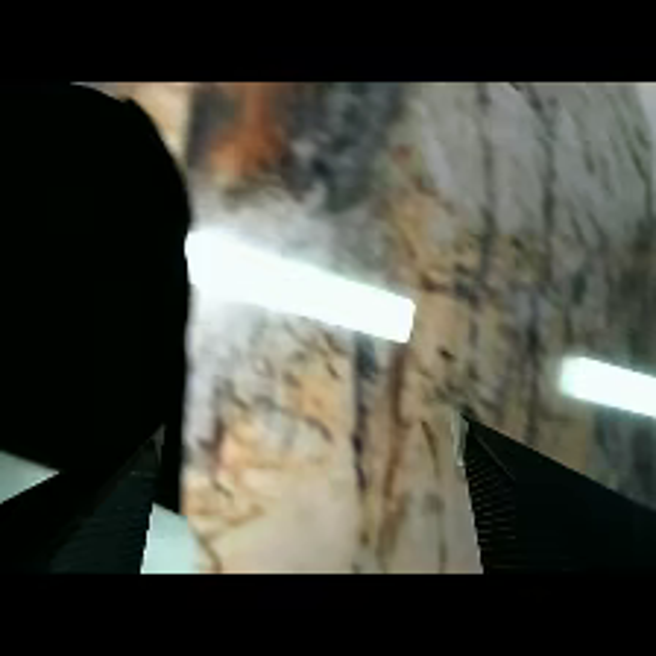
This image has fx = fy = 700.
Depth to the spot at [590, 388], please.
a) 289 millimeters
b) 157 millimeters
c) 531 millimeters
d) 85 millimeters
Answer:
c)
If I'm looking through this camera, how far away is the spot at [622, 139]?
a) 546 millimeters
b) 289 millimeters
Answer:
a)
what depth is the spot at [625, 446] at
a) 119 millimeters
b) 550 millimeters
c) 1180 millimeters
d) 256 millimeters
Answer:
b)
